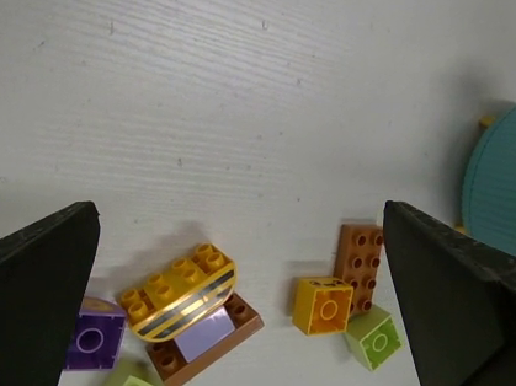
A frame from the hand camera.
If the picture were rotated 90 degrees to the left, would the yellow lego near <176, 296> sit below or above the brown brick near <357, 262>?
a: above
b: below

b

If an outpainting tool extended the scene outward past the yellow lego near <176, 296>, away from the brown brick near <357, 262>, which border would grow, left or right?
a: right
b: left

b

